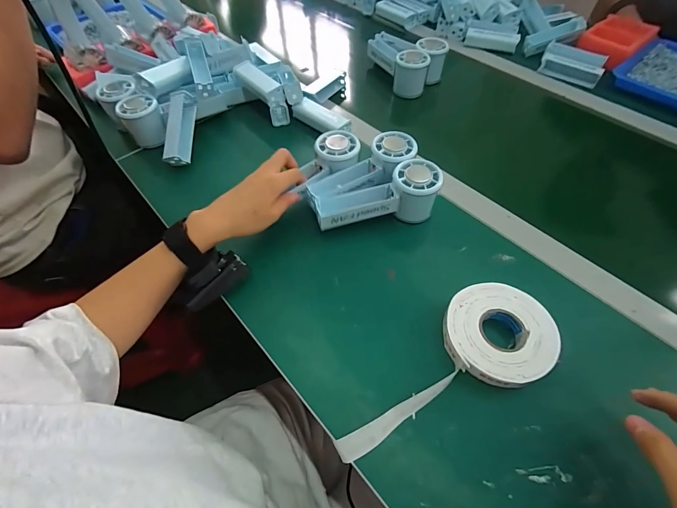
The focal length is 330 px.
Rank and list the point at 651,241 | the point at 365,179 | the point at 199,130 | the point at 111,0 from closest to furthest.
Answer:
1. the point at 365,179
2. the point at 199,130
3. the point at 111,0
4. the point at 651,241

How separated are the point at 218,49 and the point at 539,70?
0.58 metres

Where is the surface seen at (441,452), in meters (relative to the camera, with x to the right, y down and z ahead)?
(0.087, 0.167, 0.280)

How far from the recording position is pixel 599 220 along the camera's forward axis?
41.40 inches

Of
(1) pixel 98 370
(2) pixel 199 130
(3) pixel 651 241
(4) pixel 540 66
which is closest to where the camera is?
(1) pixel 98 370

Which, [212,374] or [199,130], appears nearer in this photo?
[199,130]

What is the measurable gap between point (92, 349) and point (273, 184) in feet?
0.77

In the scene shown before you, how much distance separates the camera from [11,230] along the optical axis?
0.53 m

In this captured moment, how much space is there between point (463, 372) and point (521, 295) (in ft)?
0.33

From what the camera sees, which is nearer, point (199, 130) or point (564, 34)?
point (199, 130)

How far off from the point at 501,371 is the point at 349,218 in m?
0.22

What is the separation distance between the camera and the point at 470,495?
26.3 centimetres

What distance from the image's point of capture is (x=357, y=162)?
0.42m

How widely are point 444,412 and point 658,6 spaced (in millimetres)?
1008

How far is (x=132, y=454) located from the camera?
0.23 m

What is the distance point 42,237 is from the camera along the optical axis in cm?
56.5

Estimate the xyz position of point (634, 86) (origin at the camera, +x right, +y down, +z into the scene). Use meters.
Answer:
(0.507, -0.287, 0.569)

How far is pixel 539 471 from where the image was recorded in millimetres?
271

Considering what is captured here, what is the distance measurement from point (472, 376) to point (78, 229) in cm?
66.5

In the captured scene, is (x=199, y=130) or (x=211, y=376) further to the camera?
(x=211, y=376)

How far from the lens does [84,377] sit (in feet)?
1.00

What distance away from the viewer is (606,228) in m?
1.05

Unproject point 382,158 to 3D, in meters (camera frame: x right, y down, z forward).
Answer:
(0.055, -0.119, 0.415)
